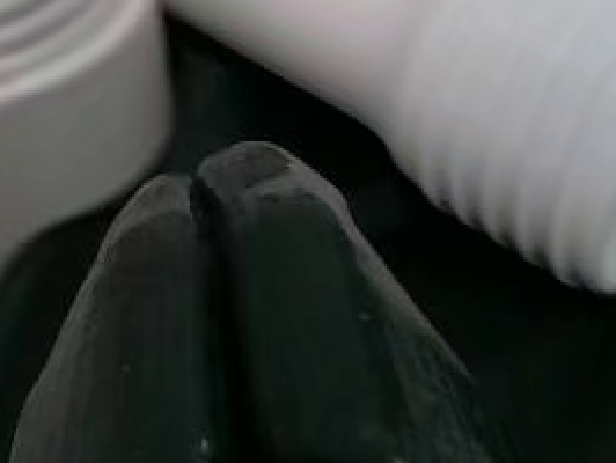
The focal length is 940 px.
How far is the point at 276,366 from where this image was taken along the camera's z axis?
66 mm

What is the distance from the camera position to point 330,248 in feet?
0.232

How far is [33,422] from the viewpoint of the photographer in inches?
2.65

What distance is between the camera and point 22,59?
15.3cm

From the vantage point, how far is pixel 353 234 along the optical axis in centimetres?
7.6

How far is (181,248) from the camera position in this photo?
0.072 meters

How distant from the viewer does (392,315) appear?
2.77 inches

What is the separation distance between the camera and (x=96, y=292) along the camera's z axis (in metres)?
0.071

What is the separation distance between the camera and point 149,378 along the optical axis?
0.208 ft
